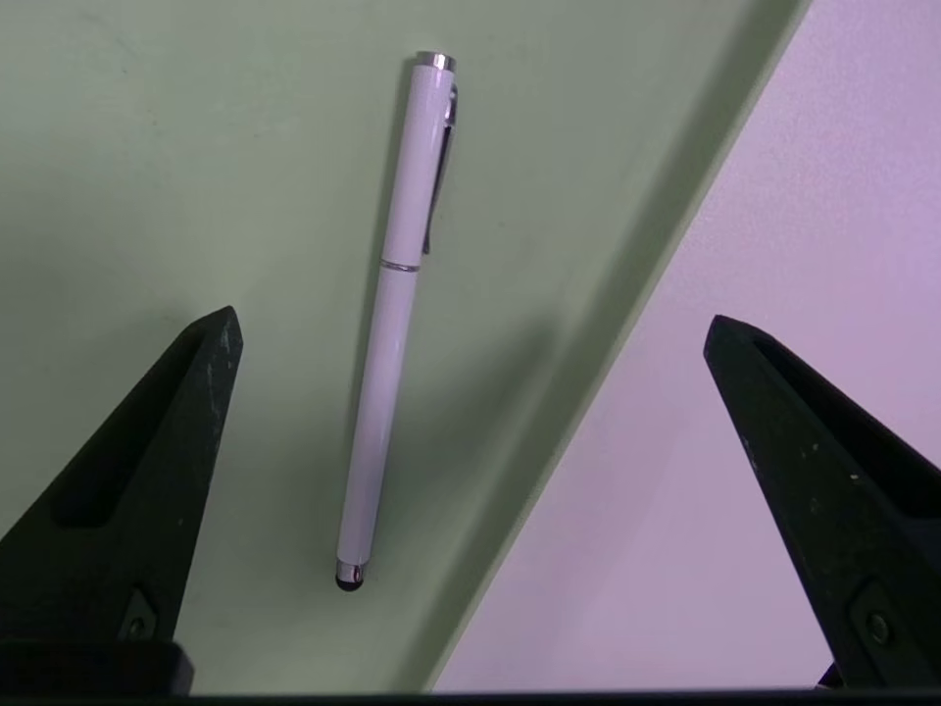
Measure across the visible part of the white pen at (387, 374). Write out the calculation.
Physical size ≈ 13.6 cm
Opposite edges: (352, 589), (440, 53)
Size in the image = √((440 - 352)² + (589 - 53)²) = 543 px
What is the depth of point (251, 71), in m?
0.137
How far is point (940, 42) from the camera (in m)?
0.157
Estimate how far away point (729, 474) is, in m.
0.188
